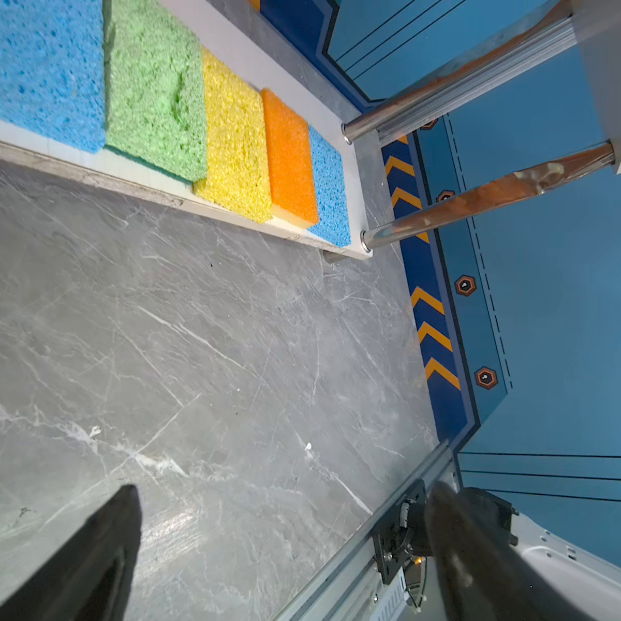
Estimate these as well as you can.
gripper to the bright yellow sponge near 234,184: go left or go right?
Going by the photo, left.

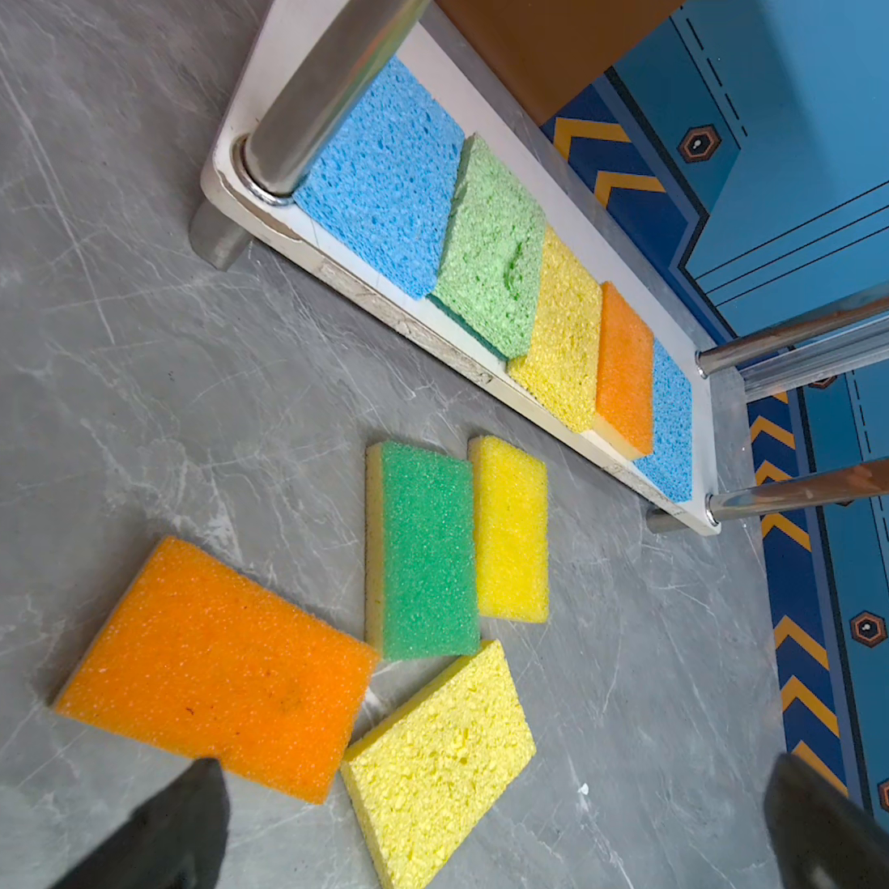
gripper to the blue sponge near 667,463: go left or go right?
Going by the photo, right.

